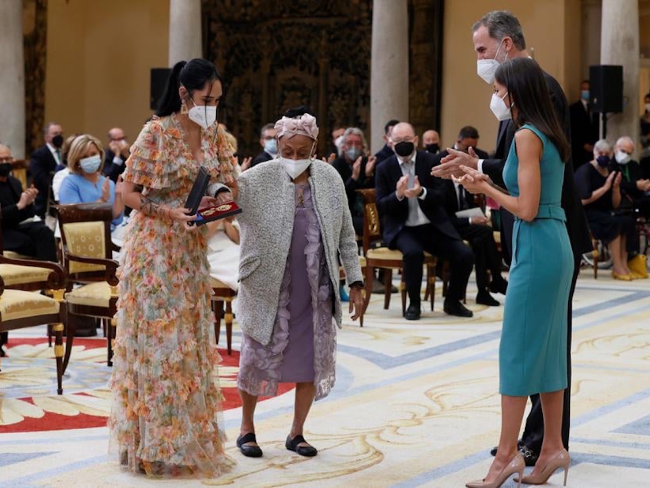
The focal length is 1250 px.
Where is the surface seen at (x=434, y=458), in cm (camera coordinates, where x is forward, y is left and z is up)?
(536, -47, -92)

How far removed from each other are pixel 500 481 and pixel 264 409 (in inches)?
76.8

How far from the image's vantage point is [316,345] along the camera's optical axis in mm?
5384

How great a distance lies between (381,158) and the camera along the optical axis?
36.7 feet

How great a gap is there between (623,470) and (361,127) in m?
14.0

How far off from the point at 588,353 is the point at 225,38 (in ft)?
40.8

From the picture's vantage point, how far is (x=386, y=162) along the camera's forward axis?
32.9 feet

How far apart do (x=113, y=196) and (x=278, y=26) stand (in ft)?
31.7

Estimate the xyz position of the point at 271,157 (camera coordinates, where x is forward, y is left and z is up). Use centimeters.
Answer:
(1083, 46, 75)

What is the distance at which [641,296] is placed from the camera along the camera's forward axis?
36.8 feet

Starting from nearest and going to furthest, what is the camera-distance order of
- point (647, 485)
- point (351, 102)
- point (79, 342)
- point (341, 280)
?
point (647, 485), point (79, 342), point (341, 280), point (351, 102)

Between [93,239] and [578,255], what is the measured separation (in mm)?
3887

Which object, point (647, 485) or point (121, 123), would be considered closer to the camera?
point (647, 485)

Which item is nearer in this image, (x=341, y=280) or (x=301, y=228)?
(x=301, y=228)

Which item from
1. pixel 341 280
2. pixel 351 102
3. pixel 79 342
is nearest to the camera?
pixel 79 342

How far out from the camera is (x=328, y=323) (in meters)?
5.43

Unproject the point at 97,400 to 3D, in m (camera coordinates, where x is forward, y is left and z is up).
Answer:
(6.67, 1.21, -0.83)

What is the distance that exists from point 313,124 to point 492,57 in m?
0.82

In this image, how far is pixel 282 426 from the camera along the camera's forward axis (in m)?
6.01

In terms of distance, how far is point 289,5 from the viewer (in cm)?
1921

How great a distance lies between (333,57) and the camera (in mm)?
19015

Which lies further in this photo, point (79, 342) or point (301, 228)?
point (79, 342)

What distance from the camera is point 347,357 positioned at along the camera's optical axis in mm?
8022
